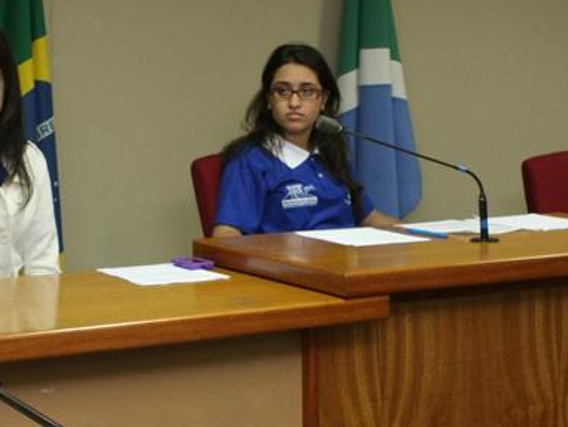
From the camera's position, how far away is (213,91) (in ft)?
19.0

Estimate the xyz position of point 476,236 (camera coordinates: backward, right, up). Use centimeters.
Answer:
(-367, 47, -6)

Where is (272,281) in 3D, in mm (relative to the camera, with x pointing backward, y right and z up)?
(-3310, -27, -152)

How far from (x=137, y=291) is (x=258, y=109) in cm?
133

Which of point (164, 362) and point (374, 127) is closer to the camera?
point (164, 362)

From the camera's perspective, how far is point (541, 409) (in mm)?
3389

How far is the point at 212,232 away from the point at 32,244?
0.63 metres

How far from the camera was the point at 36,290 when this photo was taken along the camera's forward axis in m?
3.19

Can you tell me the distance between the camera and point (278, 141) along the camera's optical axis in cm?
431

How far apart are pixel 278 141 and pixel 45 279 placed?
116 cm

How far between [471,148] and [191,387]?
3.63m

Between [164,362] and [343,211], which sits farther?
[343,211]

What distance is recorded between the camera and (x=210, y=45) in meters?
5.77

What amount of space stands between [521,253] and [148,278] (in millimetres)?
850

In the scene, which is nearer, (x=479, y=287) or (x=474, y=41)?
(x=479, y=287)

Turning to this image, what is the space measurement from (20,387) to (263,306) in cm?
52

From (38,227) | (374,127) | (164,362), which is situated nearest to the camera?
(164,362)

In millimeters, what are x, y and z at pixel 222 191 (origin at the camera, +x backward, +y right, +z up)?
(-4246, -177, 63)

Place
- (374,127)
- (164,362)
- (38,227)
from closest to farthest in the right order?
1. (164,362)
2. (38,227)
3. (374,127)

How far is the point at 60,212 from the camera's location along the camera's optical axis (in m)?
5.40

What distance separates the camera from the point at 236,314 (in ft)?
9.59

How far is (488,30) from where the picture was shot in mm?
6429

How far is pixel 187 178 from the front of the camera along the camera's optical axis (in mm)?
5795
